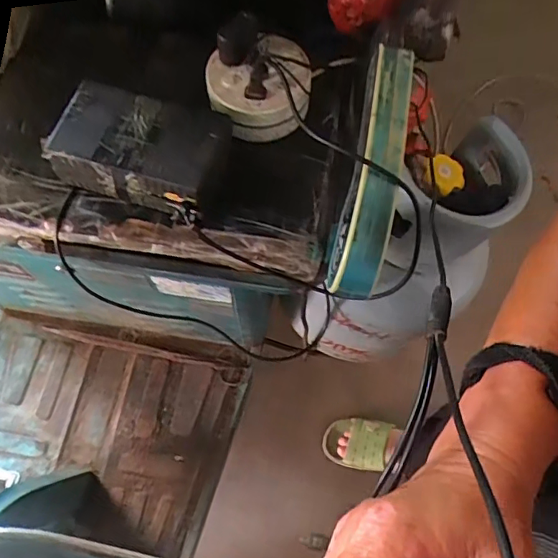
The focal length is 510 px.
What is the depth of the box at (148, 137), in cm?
61.2
